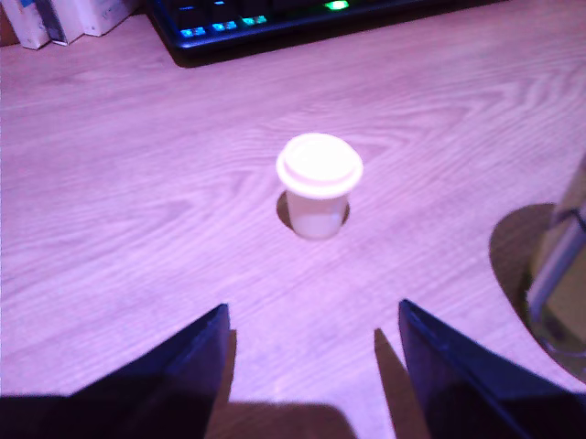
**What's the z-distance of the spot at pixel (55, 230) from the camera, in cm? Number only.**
20.4

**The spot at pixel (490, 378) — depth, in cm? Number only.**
8.1

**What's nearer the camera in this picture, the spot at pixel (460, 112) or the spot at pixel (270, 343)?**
spot at pixel (270, 343)

